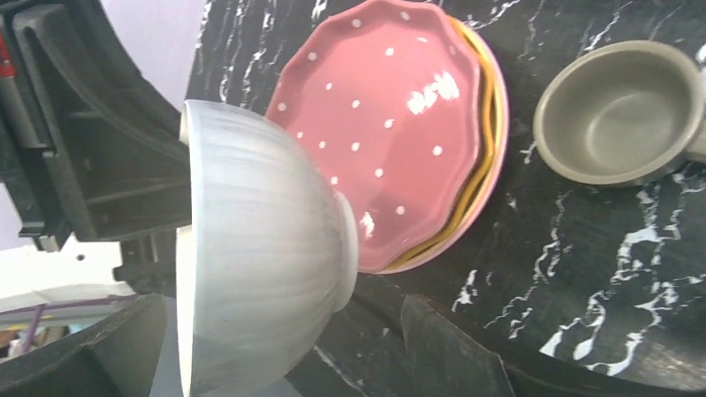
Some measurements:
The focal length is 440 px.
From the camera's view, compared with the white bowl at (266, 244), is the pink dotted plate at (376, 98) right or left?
Right
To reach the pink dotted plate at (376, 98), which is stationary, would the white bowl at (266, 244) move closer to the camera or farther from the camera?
Farther
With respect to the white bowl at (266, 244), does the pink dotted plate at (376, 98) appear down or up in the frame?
Up
